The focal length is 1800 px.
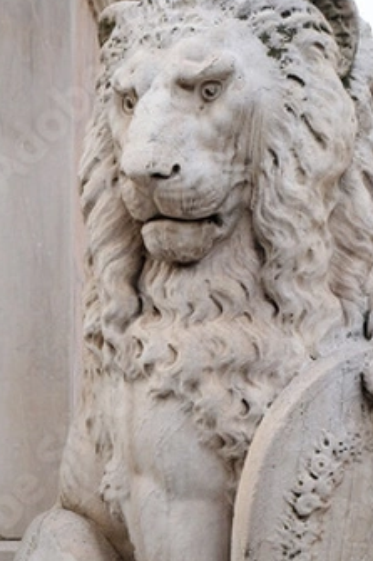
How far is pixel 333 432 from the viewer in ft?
10.6

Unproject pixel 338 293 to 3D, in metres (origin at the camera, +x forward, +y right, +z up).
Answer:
(3.43, 0.29, -0.03)

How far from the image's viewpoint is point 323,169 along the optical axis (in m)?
3.33

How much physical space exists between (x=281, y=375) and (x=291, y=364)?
3 cm

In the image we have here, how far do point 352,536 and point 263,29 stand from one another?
0.95 meters

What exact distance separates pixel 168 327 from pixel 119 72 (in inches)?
19.4

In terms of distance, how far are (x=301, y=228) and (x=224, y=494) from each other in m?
0.51

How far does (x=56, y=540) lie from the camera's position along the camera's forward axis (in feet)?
11.3

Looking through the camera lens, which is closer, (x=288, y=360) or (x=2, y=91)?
(x=288, y=360)

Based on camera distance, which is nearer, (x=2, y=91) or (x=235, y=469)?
(x=235, y=469)

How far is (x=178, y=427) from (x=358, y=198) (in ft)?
1.87

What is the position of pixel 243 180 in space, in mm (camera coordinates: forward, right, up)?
(3321, 105, 185)

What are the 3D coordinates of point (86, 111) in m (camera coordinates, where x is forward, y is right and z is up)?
(5.14, -0.29, 0.48)

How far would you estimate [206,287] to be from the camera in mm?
3335

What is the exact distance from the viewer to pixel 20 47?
4101mm

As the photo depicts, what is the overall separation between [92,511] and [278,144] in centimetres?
80

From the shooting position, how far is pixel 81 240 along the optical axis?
489cm

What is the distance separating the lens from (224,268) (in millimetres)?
3349

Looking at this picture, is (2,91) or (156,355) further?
(2,91)

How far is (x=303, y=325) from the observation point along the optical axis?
3.34 metres

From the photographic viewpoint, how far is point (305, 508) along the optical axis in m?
3.21
